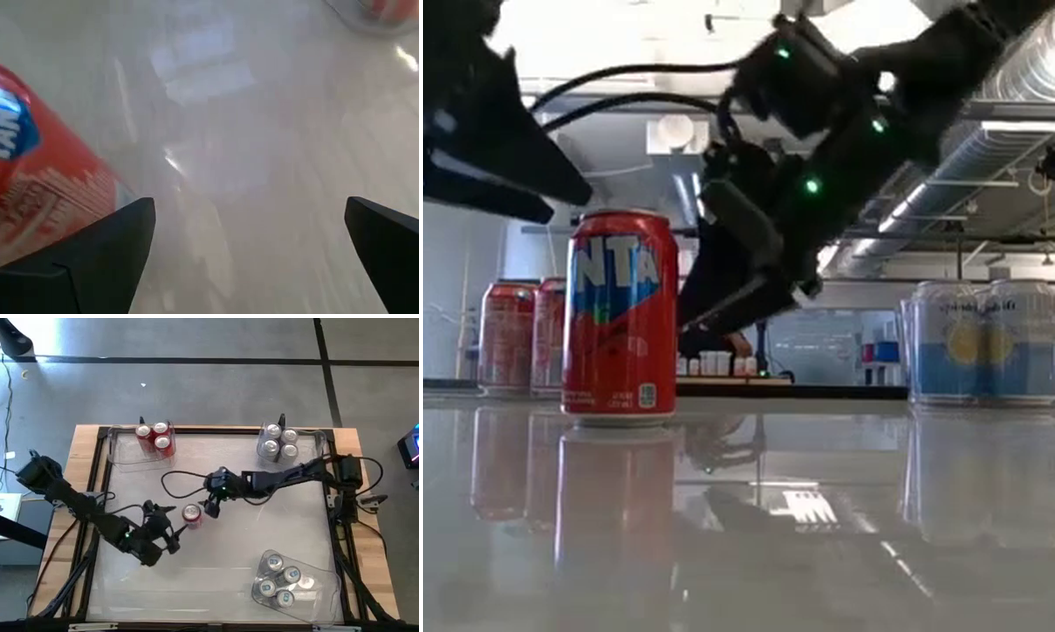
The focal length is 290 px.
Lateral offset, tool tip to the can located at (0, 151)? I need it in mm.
left by 75

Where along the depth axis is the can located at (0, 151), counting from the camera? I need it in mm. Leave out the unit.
80

